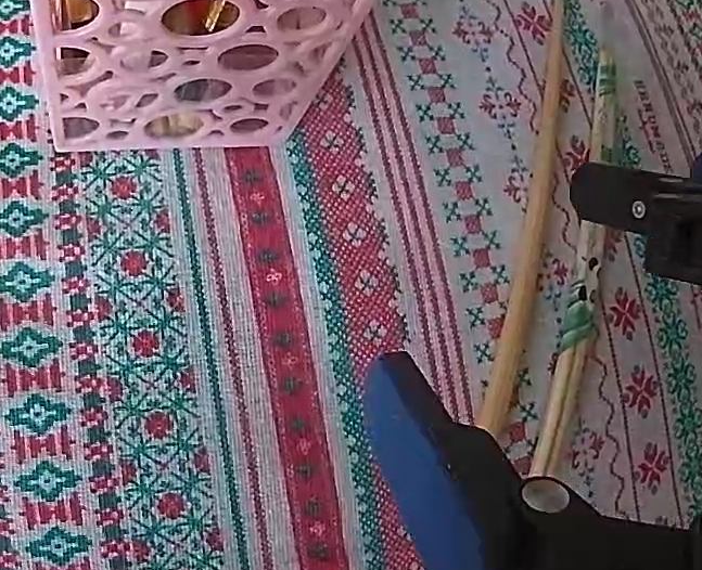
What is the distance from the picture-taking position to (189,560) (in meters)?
0.165

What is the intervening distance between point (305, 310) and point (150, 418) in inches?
2.07

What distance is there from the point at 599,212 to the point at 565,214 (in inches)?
0.98

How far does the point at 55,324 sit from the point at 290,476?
0.076 m

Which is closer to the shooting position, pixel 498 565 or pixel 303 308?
pixel 498 565

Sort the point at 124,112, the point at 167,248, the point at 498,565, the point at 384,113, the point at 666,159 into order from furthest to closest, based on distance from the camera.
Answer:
the point at 666,159 → the point at 384,113 → the point at 167,248 → the point at 124,112 → the point at 498,565

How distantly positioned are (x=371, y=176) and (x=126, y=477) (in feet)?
0.374

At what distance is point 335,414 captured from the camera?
18.7cm

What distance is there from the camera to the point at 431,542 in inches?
3.62

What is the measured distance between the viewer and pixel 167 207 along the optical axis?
7.10 inches

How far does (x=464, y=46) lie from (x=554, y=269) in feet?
0.280

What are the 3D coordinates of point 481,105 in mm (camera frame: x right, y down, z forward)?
(48, -61, 227)

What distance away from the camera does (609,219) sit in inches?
7.91

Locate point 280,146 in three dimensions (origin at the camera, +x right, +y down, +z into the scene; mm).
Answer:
(-21, -42, 197)

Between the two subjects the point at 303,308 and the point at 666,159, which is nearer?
the point at 303,308

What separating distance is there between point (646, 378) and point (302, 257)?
0.455 ft

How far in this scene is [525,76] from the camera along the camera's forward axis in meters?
0.238

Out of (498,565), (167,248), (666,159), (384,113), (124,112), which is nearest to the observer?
(498,565)

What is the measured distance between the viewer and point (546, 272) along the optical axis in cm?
22.2

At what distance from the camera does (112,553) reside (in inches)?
6.24

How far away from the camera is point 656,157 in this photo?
256 mm

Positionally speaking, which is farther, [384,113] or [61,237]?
[384,113]

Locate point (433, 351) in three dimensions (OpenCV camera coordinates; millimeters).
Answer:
(25, 20, 202)
